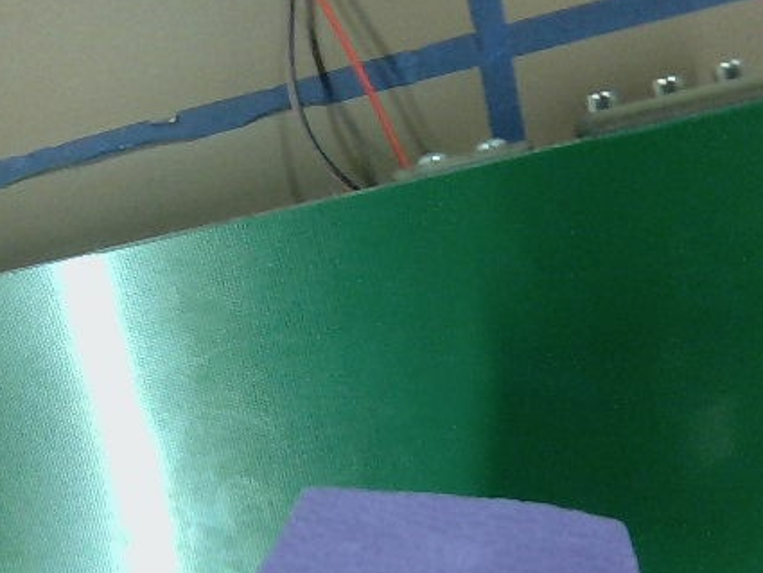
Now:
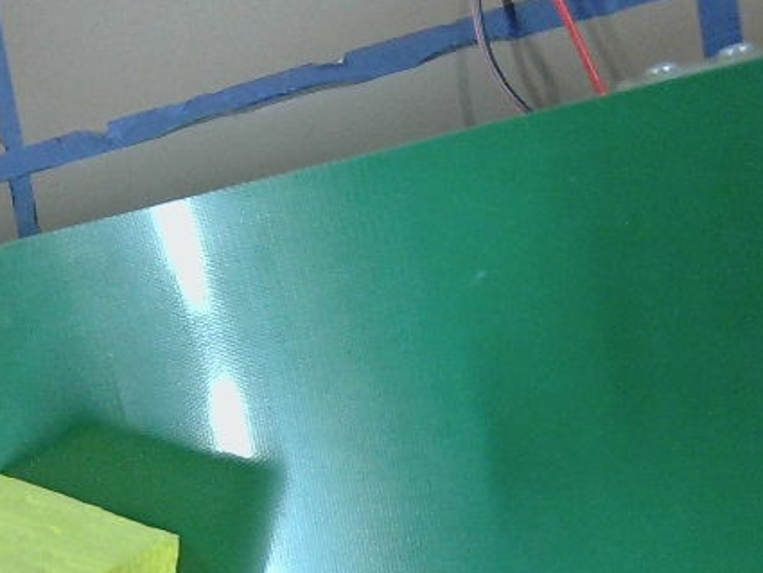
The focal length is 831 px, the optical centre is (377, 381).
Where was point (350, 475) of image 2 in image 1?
[187, 510]
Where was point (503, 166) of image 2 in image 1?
[302, 243]
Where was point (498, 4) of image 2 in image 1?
[312, 73]
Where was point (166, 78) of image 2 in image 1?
[7, 131]
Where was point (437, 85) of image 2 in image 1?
[261, 144]
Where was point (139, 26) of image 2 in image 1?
out of view
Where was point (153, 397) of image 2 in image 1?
[3, 447]
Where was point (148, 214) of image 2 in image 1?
out of view
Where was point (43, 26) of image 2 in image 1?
out of view
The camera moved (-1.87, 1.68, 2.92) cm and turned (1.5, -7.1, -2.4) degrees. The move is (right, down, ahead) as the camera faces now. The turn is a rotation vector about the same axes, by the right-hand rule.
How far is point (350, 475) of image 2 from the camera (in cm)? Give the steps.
In image 1: (187, 510)
Lens distortion: small
With the camera's turn undone = (187, 510) rotated by (-1.5, 7.1, 2.4) degrees = (287, 524)
Shift in x = 287 − 350 = -63 px
Pixels from centre = 287 − 377 = -90 px
Depth = (focal length × move right − pixels from centre × move ahead) / shift = (831 × (-1.87) − (-90) × 2.92) / (-63) = (-1553.97 − (-262.8)) / (-63) = -1291.17 / (-63) = 20.5 cm
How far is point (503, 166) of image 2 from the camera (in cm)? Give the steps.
In image 1: (302, 243)
Lens distortion: small
With the camera's turn undone = (302, 243) rotated by (-1.5, 7.1, 2.4) degrees = (411, 265)
Shift in y = 265 − 166 = 99 px
Pixels from centre = 265 − 381 = -116 px
Depth = (focal length × move down − pixels from centre × move ahead) / shift = (831 × 1.68 − (-116) × 2.92) / 99 = (1396.08 − (-338.72)) / 99 = 1734.8 / 99 = 17.5 cm
